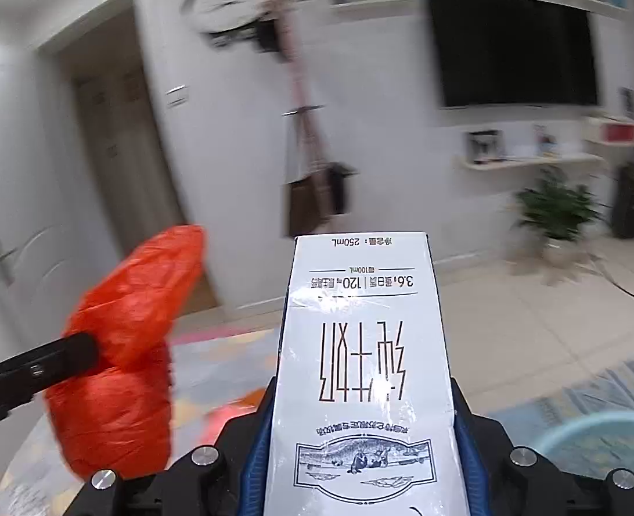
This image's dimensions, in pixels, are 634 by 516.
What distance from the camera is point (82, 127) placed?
2635mm

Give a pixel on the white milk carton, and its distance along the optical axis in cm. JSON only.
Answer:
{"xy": [364, 418], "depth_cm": 9.3}

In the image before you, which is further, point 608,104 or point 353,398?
point 608,104

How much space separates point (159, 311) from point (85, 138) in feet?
11.541

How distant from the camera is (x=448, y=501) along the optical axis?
2.72 inches

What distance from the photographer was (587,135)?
1.557m

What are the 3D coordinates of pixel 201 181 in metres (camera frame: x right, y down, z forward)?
(-0.592, -0.399, 1.737)

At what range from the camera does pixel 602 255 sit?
1609 mm

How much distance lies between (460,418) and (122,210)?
3.493 meters

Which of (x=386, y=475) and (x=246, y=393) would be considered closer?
(x=386, y=475)

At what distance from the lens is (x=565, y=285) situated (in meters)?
1.483

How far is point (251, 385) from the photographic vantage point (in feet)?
1.179

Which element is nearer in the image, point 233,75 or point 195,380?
point 195,380

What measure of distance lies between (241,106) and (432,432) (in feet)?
5.735

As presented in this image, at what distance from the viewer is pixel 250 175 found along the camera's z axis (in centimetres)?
172.5

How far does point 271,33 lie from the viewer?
51.09 inches

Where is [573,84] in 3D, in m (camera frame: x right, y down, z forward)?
(1.351, -1.028, 1.428)

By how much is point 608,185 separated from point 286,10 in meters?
2.075
